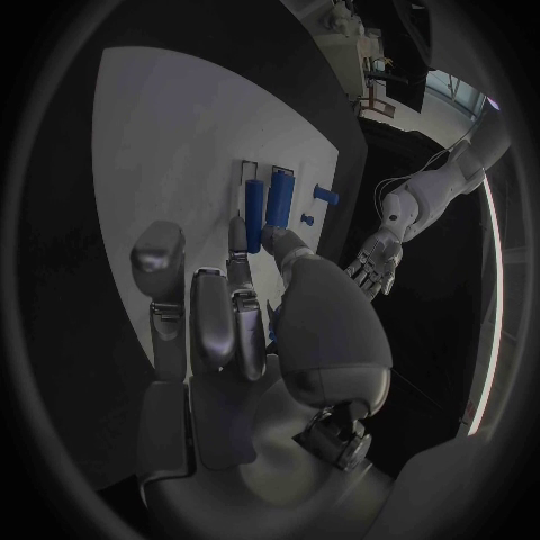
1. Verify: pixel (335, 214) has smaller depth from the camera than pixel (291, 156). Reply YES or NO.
NO.
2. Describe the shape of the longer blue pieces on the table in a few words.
Long, narrow and straight
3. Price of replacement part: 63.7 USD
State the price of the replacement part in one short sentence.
The replacement part costs 63.7 USD.
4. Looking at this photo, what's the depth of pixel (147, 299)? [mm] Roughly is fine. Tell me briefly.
It's about 111mm away.
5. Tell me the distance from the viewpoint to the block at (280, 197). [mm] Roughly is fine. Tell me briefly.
The block at (280, 197) sits about 155mm away.
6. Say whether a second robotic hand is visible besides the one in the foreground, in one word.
Yes
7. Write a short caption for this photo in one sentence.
A robot hand reaches over a pale tabletop holding several blue parts, with another robot arm nearby.
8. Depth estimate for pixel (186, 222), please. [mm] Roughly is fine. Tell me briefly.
117mm, roughly.
